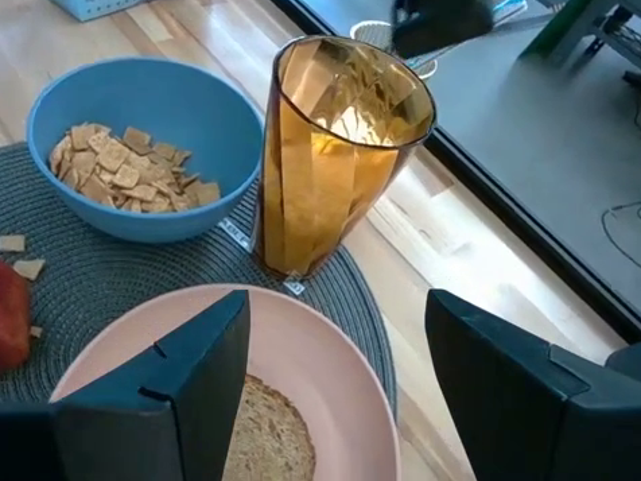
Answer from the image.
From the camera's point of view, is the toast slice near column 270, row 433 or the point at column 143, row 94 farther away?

the point at column 143, row 94

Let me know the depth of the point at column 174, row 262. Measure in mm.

318 millimetres

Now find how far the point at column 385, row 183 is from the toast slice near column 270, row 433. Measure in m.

0.165 metres

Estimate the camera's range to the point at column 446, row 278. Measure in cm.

38.6 centimetres

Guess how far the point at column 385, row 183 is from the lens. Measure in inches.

9.4 inches

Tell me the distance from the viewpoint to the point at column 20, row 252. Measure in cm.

28.6 centimetres

